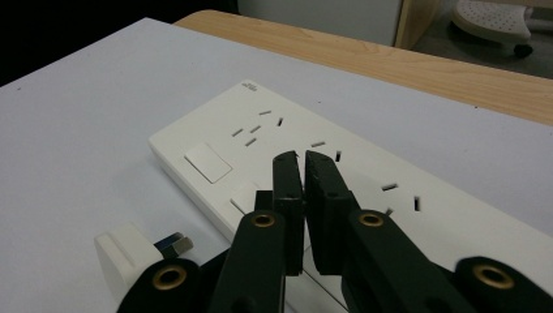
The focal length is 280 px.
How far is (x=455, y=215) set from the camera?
0.394ft

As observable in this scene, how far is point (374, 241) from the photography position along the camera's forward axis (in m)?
0.06

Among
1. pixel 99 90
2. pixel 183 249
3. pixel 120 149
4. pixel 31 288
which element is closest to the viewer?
pixel 183 249

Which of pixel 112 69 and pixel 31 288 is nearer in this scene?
pixel 31 288

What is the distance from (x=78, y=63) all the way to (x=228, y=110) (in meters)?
0.24

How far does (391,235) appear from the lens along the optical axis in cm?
6.4

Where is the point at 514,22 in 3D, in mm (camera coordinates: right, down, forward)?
(1084, -607, 1281)

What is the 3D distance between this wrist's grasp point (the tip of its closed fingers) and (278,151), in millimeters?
46

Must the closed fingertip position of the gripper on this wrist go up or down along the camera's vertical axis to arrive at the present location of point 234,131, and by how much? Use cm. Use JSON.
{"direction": "up", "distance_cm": 2.2}

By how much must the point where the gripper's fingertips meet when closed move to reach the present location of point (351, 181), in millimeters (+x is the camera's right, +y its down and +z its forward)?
(28, 6, 26)

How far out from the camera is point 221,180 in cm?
14.7

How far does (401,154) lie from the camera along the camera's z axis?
7.02 inches

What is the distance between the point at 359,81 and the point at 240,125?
117mm

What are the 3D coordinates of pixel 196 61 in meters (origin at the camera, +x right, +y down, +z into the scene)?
(-0.082, -0.097, 0.290)

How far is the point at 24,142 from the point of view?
0.753ft

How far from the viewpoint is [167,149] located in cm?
16.9

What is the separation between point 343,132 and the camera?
0.16 meters

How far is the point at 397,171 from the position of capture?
0.457 feet

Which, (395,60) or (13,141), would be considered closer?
(13,141)

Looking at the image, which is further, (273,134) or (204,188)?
(273,134)

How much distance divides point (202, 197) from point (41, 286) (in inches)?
3.77

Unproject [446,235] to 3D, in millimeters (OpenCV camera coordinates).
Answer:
(70, 32, 115)

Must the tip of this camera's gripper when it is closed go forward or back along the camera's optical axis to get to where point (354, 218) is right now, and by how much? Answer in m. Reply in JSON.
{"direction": "back", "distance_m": 0.042}

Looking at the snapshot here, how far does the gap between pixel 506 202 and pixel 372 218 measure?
12.5cm

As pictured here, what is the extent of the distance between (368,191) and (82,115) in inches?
9.75

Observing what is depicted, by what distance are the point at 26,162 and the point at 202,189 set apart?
166mm

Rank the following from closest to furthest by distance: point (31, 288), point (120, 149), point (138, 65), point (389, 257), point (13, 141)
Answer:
point (389, 257), point (31, 288), point (120, 149), point (13, 141), point (138, 65)
